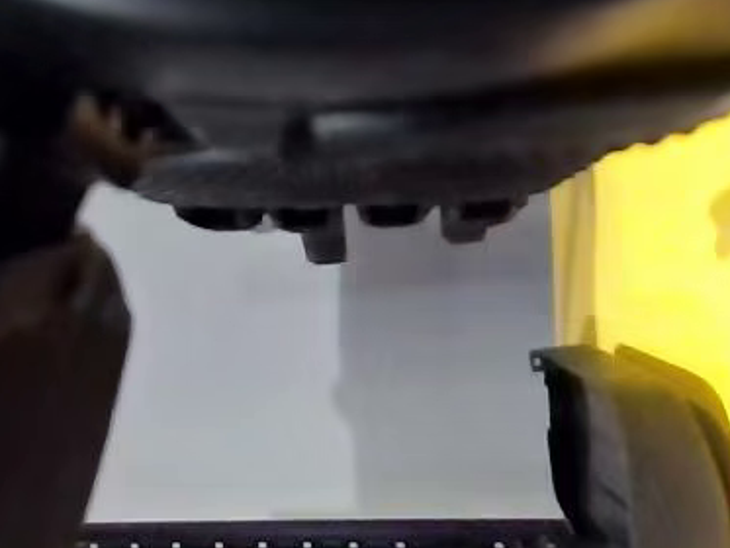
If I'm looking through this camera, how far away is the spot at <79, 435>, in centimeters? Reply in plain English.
From the lens, the spot at <79, 435> is about 6.0 cm away.
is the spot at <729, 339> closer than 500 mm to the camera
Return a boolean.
True
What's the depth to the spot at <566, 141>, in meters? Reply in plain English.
Seen from the camera, the spot at <566, 141> lies at a depth of 0.064 m.
